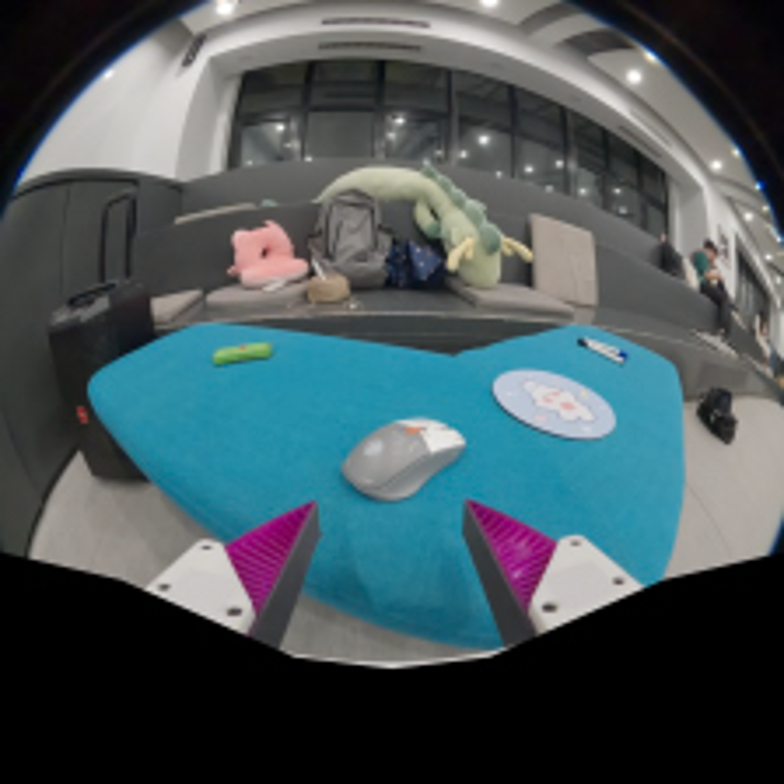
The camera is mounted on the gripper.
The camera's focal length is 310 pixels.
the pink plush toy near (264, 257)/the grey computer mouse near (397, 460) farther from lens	The pink plush toy
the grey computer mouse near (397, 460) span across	6.3 cm
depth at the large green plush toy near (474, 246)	105.5 cm
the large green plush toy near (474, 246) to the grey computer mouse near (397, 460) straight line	105.5 cm
